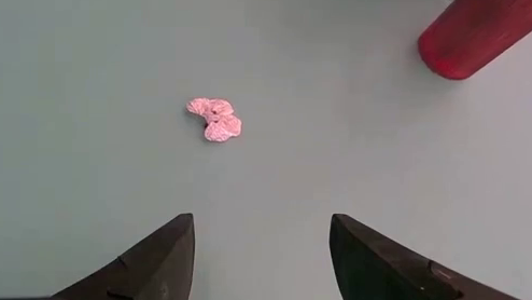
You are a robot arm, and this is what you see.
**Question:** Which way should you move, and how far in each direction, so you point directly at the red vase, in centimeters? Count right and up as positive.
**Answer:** [15.8, 7.7]

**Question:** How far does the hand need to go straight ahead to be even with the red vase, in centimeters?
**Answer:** 14.0

